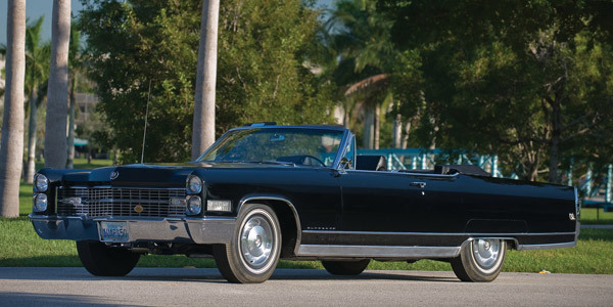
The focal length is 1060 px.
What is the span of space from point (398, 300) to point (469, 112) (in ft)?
76.3

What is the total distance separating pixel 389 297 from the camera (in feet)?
31.3

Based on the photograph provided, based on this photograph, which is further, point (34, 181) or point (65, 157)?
point (65, 157)

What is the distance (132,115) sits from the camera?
1272 inches

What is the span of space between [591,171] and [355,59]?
981 inches

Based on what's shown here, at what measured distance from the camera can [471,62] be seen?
31.7 meters

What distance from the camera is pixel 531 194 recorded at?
12117 millimetres

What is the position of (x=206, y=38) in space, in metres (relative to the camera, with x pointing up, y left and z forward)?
(2.33, 2.02, 21.52)

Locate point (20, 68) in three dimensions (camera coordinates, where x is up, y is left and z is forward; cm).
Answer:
(195, 652, 2427)

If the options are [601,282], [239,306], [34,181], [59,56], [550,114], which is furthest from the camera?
[550,114]

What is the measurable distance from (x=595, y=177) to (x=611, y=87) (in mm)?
11128

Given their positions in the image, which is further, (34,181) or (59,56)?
(59,56)

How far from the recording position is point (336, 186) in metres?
10.3

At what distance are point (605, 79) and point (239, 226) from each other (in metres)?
24.2

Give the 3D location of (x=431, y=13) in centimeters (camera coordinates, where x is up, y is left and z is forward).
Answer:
(323, -290, 2464)

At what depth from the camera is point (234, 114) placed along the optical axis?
99.7ft

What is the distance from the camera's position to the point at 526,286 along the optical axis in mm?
11469

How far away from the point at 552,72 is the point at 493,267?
20508 mm

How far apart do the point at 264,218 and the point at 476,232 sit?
2852 millimetres

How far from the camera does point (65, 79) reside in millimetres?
23594

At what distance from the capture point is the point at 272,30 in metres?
32.4

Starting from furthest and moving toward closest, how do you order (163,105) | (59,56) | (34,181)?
1. (163,105)
2. (59,56)
3. (34,181)

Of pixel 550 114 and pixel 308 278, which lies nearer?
pixel 308 278
